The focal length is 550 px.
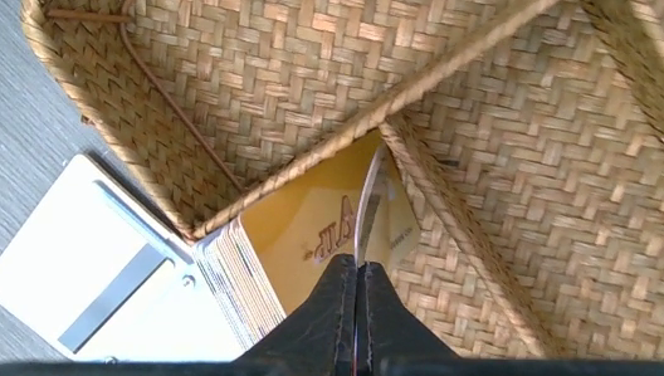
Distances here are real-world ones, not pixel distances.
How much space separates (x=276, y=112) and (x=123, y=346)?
5.99 inches

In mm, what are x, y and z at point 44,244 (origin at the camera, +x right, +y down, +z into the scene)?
(-145, 29, 283)

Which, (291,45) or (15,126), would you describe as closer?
(291,45)

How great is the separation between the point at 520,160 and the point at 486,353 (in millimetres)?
99

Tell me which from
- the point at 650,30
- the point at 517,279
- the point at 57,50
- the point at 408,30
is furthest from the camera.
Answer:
the point at 517,279

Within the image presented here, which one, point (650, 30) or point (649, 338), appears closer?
point (650, 30)

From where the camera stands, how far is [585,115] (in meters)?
0.23

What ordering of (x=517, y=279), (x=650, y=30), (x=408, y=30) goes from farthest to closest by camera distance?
(x=517, y=279) > (x=408, y=30) > (x=650, y=30)

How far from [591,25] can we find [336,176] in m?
0.12

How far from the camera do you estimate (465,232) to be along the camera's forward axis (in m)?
0.23

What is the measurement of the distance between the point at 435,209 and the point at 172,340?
15.9 centimetres

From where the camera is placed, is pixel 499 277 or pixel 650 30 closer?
pixel 650 30

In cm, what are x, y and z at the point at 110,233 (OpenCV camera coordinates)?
(-10.8, 2.2, 27.3)

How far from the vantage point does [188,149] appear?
0.794 feet

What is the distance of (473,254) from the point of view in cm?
22.7

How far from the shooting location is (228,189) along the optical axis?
0.25 metres

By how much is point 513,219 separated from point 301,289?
0.11 m

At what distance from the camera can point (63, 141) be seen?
10.78 inches

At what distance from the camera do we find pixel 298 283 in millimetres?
186

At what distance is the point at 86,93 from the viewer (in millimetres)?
201

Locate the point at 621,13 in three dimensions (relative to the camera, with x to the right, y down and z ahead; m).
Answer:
(0.098, -0.059, 0.179)

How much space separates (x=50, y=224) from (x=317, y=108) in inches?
5.84

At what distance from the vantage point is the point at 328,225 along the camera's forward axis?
20.1 centimetres
